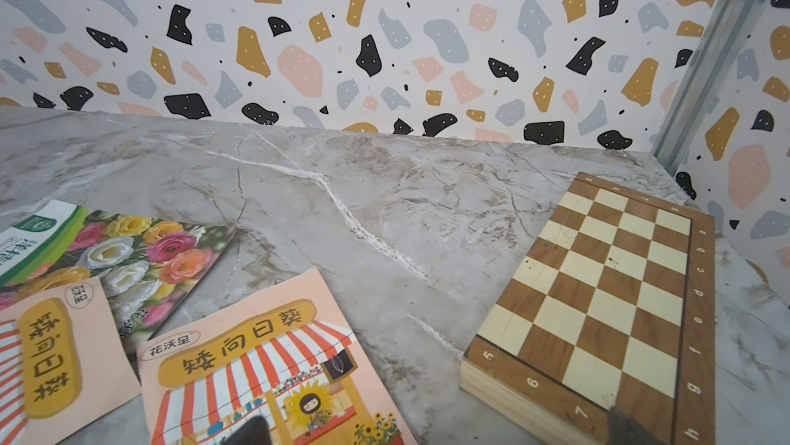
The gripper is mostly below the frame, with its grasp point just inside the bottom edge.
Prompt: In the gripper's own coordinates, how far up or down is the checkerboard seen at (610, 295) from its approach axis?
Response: Down by 4.5 centimeters

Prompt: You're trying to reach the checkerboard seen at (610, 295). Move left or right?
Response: Right

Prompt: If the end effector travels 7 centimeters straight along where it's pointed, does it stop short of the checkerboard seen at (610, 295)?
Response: Yes

